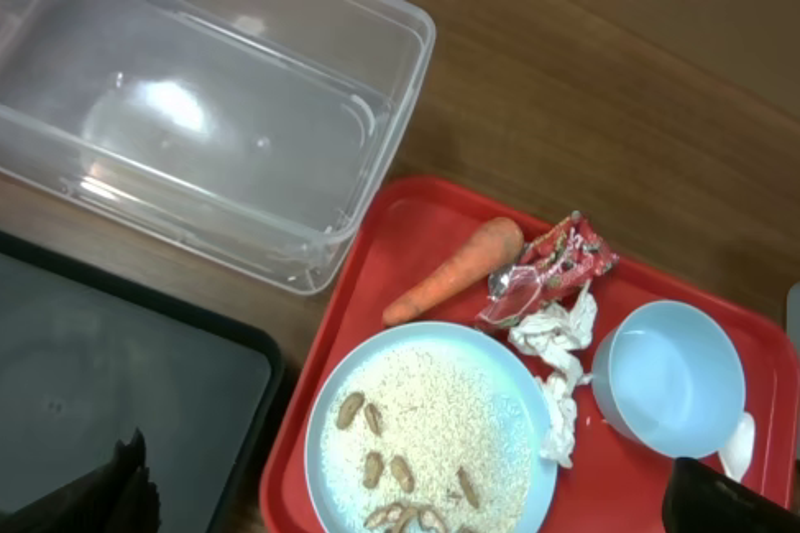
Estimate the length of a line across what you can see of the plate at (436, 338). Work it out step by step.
Real span ≈ 17.2 cm
Opposite edges: (306, 456), (537, 456)
Apparent span = 537 - 306 = 231 px
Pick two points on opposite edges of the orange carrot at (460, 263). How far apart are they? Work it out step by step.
Real span ≈ 11.9 cm
Opposite edges: (387, 306), (520, 230)
Apparent span = √((520 - 387)² + (306 - 230)²) = 153 px
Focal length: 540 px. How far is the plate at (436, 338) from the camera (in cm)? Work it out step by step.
Depth = focal length · real span / apparent span = 540 · 17.2 / 231 = 40.2 cm
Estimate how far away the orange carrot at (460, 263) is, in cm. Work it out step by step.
Depth = focal length · real span / apparent span = 540 · 11.9 / 153 = 42.0 cm
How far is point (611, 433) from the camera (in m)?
0.430
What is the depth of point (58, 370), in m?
0.357
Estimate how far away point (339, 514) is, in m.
0.364
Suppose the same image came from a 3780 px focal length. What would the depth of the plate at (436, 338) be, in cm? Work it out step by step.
Depth = focal length · real span / apparent span = 3780 · 17.2 / 231 = 281.5 cm
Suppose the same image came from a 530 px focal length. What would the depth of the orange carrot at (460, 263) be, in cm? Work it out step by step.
Depth = focal length · real span / apparent span = 530 · 11.9 / 153 = 41.2 cm
